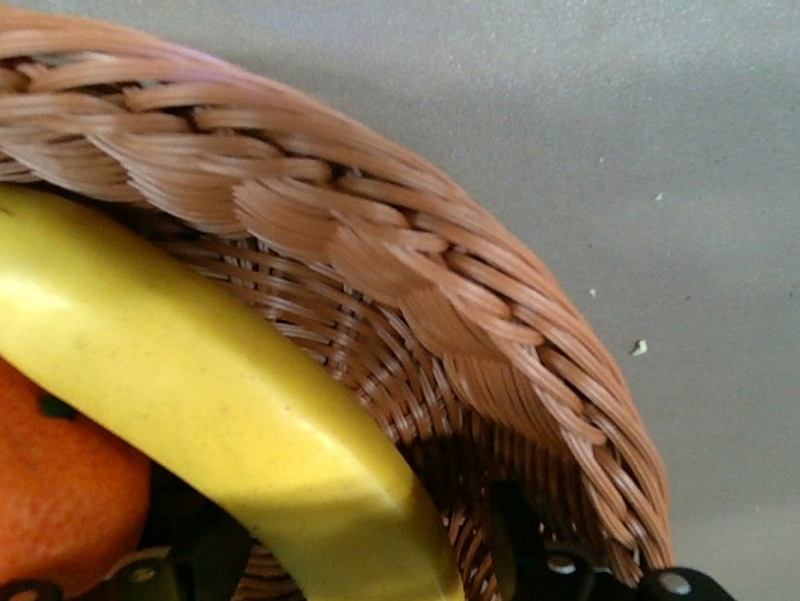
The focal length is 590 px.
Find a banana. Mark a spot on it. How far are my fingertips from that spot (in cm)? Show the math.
Where the fingertips would meet: at (369, 505), depth ≈ 16.4 cm
Banana: at (110, 323), depth ≈ 10.4 cm
Ahead = object depth - fingertip depth = 10.4 - 16.4 = -6.0 cm
Right of the fingertips ≈ -4.2 cm
Down from the fingertips ≈ -5.4 cm
Total distance = √(ahead² + right² + down²) = √((-6.0)² + (-4.2)² + (-5.4)²) = 9.1 cm
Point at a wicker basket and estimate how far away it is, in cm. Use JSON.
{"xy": [332, 228], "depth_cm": 9.8}
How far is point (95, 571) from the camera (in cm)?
12.0
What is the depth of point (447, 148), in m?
0.15
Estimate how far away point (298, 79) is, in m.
0.15
